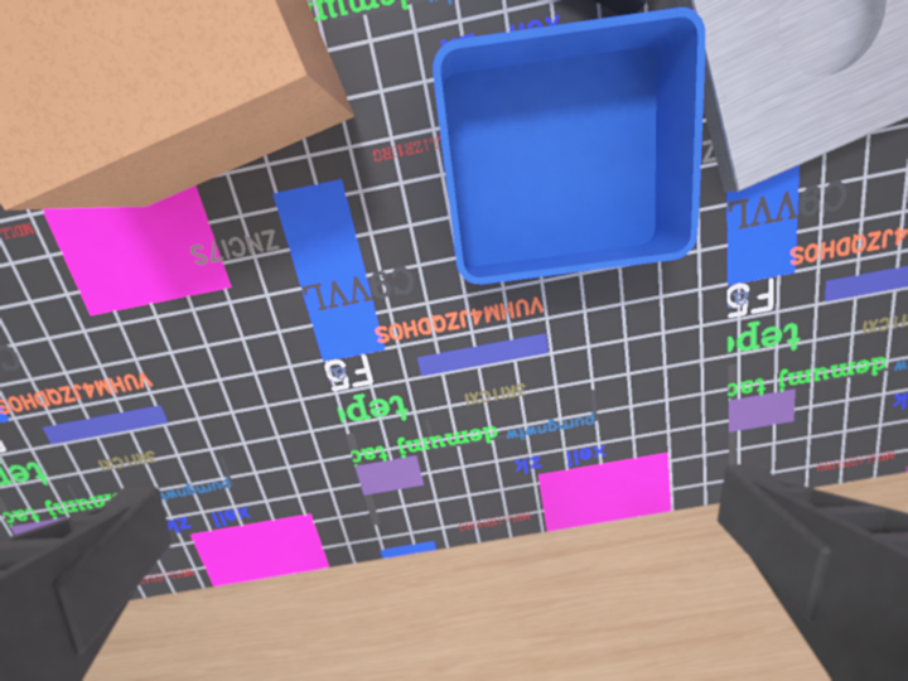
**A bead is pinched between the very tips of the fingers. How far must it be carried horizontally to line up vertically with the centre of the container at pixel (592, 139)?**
77 millimetres

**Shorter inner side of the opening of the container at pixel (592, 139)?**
65 millimetres

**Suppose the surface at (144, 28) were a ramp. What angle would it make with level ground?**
0°

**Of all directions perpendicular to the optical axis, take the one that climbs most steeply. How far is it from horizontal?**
18°

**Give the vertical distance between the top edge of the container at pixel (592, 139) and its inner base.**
26 millimetres

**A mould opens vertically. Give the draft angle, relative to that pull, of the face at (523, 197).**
90°

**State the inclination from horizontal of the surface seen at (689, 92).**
90°

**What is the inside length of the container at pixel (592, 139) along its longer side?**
72 millimetres

